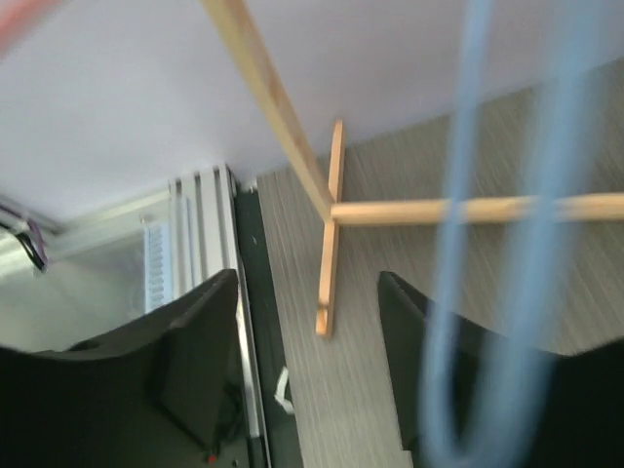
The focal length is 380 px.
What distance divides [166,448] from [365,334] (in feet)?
1.103

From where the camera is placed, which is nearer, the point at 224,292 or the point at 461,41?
the point at 224,292

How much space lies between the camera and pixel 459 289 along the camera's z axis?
39.2 cm

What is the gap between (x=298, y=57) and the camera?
0.406 metres

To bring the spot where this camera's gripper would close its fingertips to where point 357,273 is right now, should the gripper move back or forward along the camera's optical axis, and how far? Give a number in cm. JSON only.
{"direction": "forward", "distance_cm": 27.8}

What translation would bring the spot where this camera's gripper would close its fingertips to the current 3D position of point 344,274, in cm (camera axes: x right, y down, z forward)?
(3.8, 2.8, 28.1)

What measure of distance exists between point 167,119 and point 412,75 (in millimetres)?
296

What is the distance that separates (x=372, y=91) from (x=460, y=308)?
0.888 ft

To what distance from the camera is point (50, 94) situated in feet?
1.297

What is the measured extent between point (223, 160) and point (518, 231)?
1.239 ft

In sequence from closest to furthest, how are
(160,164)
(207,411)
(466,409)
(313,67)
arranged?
(466,409), (207,411), (313,67), (160,164)

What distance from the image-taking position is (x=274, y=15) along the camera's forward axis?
0.363 metres

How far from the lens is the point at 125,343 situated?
0.244 feet

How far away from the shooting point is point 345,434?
36.5 cm

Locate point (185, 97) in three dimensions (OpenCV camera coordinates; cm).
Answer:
(-14.4, -15.3, 42.9)

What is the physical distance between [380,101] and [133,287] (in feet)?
1.299

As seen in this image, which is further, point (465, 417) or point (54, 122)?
point (54, 122)

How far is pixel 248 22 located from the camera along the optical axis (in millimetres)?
221

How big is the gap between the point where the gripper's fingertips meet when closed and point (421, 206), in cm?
28.0

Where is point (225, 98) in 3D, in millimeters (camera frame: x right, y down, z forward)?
(-101, -155, 439)

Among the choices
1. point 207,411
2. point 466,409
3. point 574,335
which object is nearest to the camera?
point 466,409

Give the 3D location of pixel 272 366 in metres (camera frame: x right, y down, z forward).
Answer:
(-0.045, 0.146, 0.421)

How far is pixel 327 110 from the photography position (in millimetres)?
477

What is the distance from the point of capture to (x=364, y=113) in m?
0.489

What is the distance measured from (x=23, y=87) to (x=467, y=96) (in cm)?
50.1

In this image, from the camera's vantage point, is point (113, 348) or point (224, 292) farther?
point (224, 292)

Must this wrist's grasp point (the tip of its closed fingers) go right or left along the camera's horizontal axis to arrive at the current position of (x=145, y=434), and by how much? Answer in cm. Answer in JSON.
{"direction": "left", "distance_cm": 2.8}
